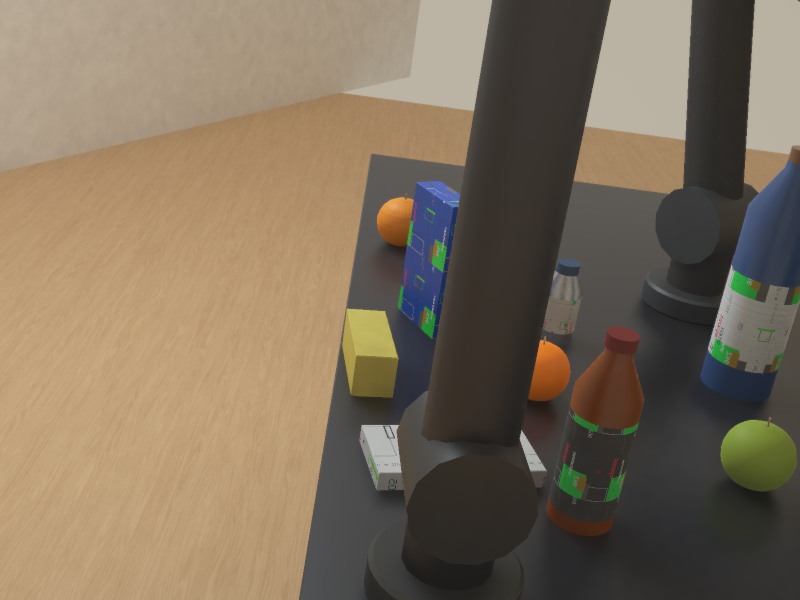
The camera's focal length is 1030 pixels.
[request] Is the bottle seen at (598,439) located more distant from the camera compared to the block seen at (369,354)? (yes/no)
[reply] No
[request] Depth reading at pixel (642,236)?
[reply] 6.0 ft
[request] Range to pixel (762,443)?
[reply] 3.5 ft
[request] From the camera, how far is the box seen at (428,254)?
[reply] 4.3 ft
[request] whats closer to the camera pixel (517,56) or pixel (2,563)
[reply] Pixel (517,56)
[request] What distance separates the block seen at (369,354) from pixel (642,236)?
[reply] 2.8 ft
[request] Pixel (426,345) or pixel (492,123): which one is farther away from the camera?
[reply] Pixel (426,345)
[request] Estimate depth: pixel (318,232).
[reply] 11.9 ft
